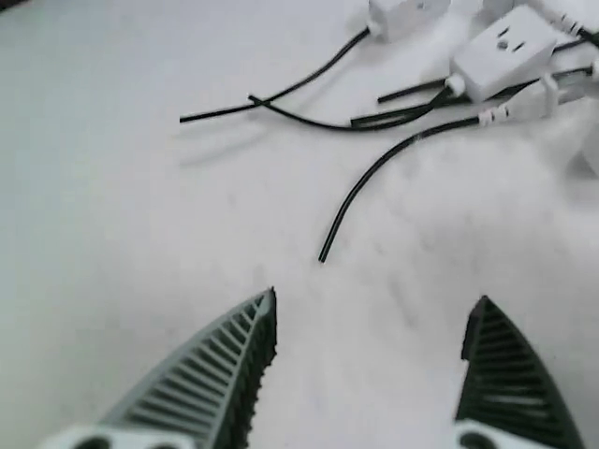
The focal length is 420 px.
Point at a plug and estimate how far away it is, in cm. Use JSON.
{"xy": [517, 46], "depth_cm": 20.2}
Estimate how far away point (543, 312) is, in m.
0.196
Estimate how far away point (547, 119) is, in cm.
20.8
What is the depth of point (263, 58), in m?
0.243
